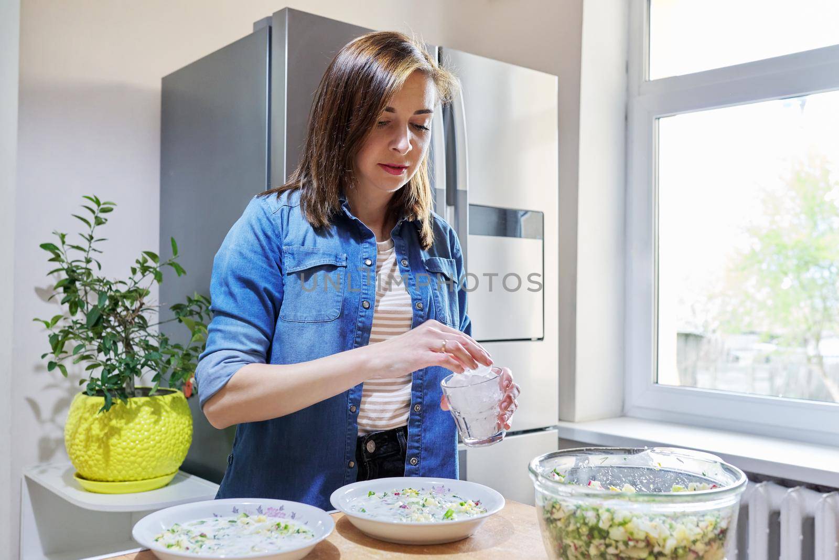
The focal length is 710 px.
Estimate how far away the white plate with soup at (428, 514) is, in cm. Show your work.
Edges: (331, 503), (505, 503)
Physical size ≈ 22.3 cm
Size in pixels = 505 − 331 = 174 px
Depth = focal length × physical size / size in pixels = 710 × 22.3 / 174 = 91.0 cm
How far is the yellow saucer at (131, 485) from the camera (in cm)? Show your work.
Edges: (74, 478), (174, 478)
Physical size ≈ 22.6 cm
Size in pixels = 174 − 74 = 100 px
Depth = focal length × physical size / size in pixels = 710 × 22.6 / 100 = 160.5 cm
